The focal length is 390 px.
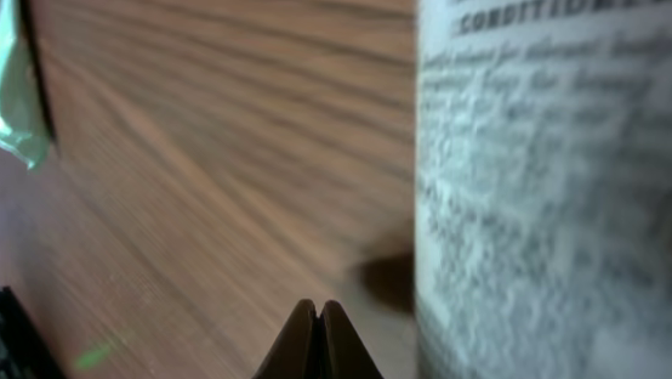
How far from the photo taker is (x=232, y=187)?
0.125 m

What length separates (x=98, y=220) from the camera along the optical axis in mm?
204

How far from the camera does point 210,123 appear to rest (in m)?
0.122

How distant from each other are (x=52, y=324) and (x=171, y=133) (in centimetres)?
32.9

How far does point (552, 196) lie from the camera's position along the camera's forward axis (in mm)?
65

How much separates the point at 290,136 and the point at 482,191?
0.168 ft

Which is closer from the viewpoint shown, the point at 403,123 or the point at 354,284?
the point at 403,123

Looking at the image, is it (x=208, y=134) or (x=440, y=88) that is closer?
(x=440, y=88)

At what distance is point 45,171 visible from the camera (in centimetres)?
23.5

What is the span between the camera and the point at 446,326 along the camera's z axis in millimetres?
87

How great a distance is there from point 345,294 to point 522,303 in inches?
1.93

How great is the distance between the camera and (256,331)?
0.142 metres

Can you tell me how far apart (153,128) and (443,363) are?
12.3 centimetres

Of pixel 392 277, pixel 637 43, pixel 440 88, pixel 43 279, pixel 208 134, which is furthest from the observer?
pixel 43 279

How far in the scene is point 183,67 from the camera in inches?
4.80

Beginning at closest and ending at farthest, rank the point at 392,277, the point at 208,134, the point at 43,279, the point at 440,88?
1. the point at 440,88
2. the point at 392,277
3. the point at 208,134
4. the point at 43,279

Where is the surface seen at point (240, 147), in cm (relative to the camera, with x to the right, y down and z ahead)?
(-2.9, -1.3, 11.7)

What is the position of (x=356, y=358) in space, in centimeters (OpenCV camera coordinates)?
(0.3, 2.8, 6.6)

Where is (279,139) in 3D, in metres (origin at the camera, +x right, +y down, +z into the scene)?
(-0.015, -0.014, 0.106)

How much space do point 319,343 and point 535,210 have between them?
0.048 meters

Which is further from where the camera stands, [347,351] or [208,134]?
[208,134]

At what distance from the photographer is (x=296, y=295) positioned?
0.122m
